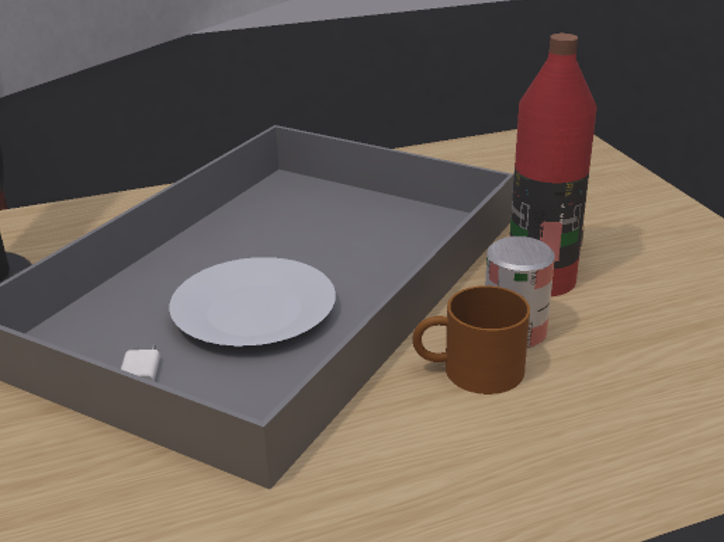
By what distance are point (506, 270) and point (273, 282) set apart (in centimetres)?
31.7

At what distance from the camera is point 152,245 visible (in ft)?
3.98

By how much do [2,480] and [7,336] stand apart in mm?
156

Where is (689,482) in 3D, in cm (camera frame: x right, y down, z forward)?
(30.4, 19.6, 81.9)

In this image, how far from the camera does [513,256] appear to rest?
3.175 ft

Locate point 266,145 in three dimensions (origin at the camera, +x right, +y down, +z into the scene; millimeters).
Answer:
(-147, -195, 1391)

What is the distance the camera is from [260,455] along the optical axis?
81.0cm

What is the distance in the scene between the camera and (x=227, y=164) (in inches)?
51.77

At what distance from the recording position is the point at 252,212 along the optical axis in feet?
4.29

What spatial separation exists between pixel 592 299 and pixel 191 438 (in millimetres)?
519

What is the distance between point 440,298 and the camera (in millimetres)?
1097

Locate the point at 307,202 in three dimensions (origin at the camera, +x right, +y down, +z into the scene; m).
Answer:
(-0.081, -0.101, 1.332)

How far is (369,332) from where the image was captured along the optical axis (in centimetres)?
93.6

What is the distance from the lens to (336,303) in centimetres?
109.2

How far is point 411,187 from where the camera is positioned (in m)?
1.32

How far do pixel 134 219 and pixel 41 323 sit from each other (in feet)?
0.60

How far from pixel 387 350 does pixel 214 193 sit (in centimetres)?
44.4
